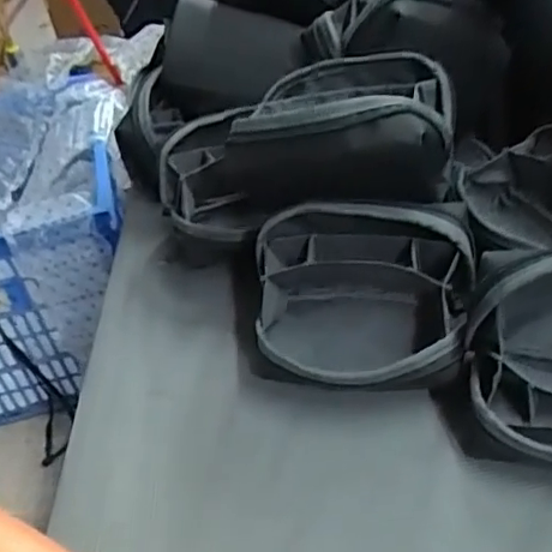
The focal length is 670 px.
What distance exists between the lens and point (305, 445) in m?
0.48

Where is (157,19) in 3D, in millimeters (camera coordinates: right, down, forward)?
(-414, -900, 2572)

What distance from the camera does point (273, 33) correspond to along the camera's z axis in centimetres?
74.0

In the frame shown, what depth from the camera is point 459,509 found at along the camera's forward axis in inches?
16.62

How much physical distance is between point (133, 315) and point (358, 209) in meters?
0.25

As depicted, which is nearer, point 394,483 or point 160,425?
point 394,483

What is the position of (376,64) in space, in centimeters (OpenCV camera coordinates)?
(8.3, -17.1, 57.1)

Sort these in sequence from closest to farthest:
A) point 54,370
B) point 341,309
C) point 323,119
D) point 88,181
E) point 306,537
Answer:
point 306,537
point 323,119
point 341,309
point 54,370
point 88,181

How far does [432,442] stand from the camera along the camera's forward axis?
0.46 m

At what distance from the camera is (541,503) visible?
41.1 centimetres

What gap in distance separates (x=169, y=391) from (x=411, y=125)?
0.919 feet

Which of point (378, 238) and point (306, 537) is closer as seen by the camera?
point (306, 537)

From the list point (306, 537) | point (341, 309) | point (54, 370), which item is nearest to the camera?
point (306, 537)

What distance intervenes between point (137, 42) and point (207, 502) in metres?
2.35

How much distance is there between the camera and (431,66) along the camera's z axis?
0.53m

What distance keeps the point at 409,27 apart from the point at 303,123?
16.9 centimetres

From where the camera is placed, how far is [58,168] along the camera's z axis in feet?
7.21

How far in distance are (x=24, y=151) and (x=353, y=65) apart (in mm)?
2073

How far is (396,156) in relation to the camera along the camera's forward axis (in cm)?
48.0

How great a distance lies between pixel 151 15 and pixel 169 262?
6.985 ft

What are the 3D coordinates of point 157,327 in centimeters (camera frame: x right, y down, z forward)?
(-10.7, 4.8, 62.1)

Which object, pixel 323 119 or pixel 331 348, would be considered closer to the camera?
pixel 323 119

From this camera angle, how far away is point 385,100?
0.48 meters
